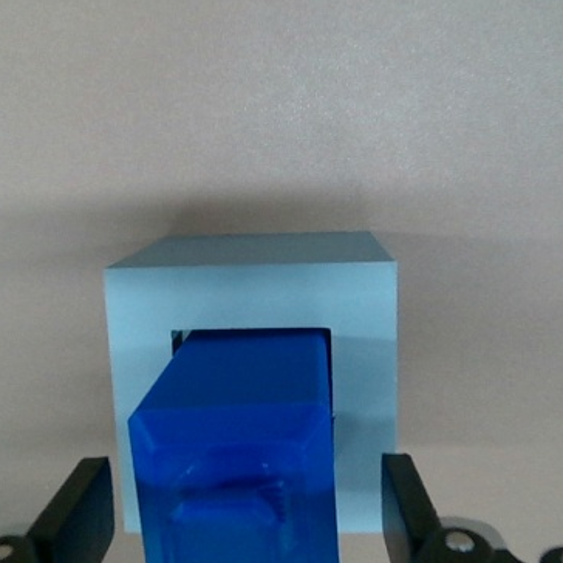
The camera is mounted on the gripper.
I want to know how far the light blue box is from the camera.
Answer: 7.2 inches
